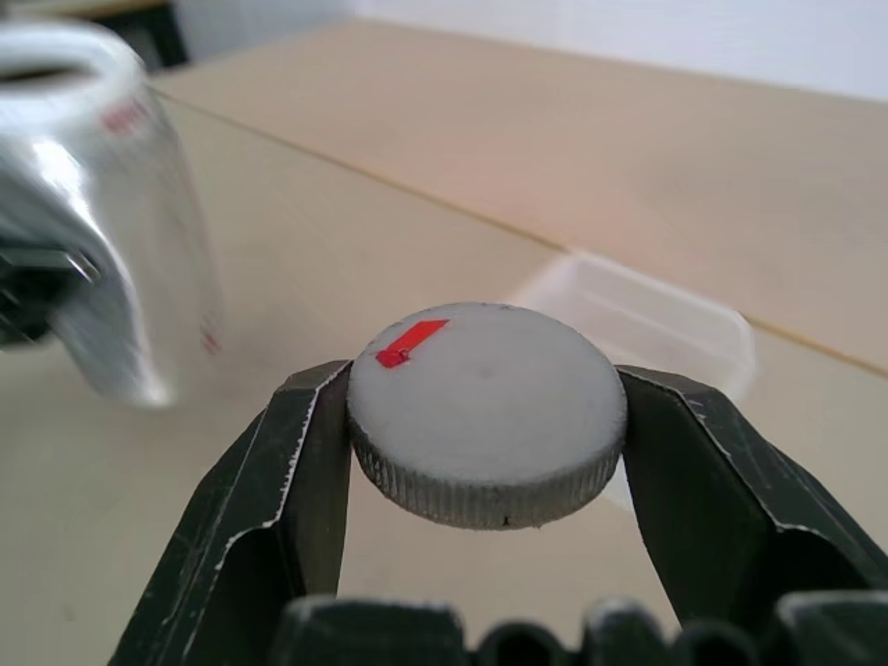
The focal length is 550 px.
### Do you know how wide the lid is?
The lid: about 4.5 centimeters.

### What's the depth to the lid?
8.9 centimeters from the camera.

